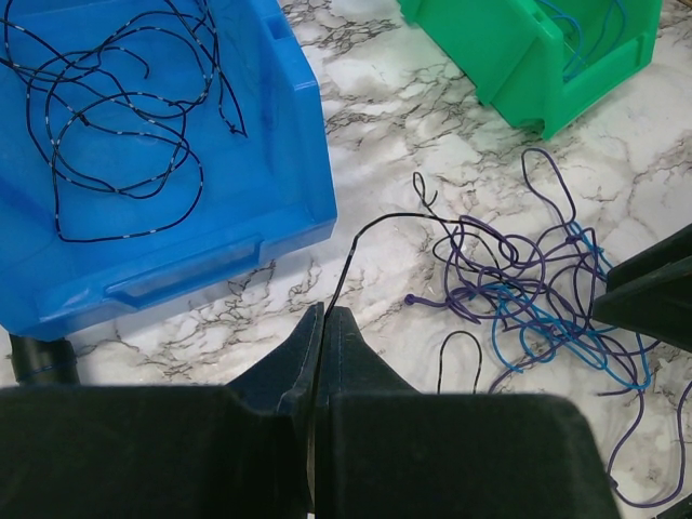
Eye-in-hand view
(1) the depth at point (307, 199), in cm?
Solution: 20.7 centimetres
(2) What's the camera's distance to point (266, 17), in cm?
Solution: 17.3 centimetres
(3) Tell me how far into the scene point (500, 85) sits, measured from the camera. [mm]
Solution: 296 millimetres
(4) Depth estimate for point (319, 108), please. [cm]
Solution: 17.4 centimetres
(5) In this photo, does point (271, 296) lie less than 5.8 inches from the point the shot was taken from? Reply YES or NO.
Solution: NO
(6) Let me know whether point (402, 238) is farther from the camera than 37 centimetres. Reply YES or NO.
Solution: NO
